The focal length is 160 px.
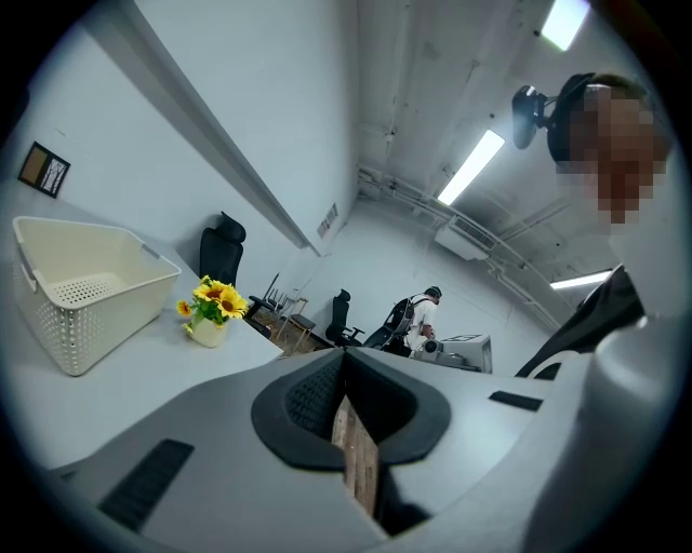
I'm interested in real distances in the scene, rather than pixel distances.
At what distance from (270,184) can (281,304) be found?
1.727 m

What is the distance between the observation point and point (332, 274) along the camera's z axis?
290.4cm

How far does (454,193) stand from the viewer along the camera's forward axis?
65.02 inches

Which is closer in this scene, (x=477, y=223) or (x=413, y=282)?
(x=477, y=223)

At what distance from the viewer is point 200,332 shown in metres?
0.313

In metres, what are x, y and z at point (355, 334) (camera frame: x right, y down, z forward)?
(0.176, 0.960, 2.437)

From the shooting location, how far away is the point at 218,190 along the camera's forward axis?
0.859m

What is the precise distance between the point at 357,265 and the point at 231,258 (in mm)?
2129

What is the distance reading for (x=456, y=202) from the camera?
2.136 meters

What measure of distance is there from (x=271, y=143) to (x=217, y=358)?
4.033 feet

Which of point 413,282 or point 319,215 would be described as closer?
point 319,215

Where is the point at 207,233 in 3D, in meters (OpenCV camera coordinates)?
(-0.834, -0.238, 0.809)

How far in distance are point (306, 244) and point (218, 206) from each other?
5.074 ft

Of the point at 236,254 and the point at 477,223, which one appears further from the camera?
the point at 477,223

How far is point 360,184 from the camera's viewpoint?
109.54 inches

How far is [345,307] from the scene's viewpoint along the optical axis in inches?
104.53

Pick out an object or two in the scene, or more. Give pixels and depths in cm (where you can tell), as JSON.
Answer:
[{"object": "basket", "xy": [87, 292]}, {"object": "person", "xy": [416, 320]}, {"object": "flowers", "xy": [213, 305], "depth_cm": 32.7}]

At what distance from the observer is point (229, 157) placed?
78.5 centimetres
